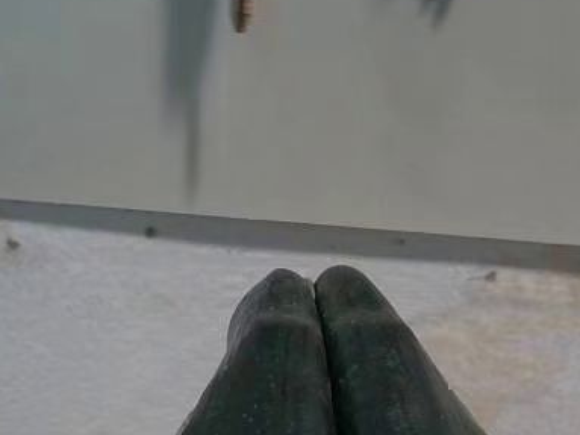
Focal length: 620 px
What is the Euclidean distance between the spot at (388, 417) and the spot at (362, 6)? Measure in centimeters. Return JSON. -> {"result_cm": 12.8}
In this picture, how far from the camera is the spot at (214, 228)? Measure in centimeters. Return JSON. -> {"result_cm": 19.6}
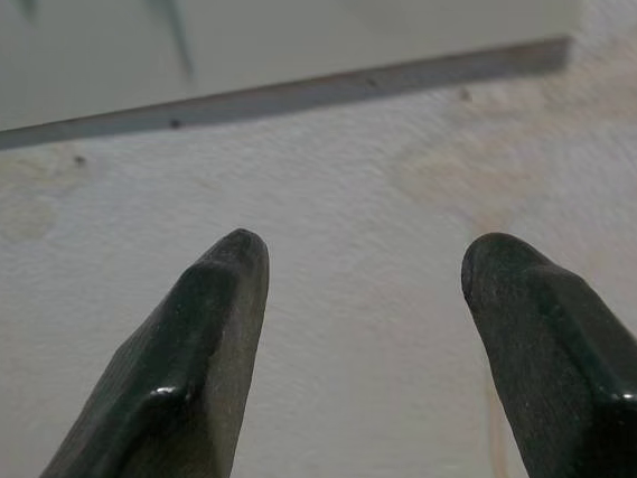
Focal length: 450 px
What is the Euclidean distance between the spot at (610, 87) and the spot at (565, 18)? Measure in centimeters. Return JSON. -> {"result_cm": 2.8}
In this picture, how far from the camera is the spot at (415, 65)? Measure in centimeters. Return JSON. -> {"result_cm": 15.4}
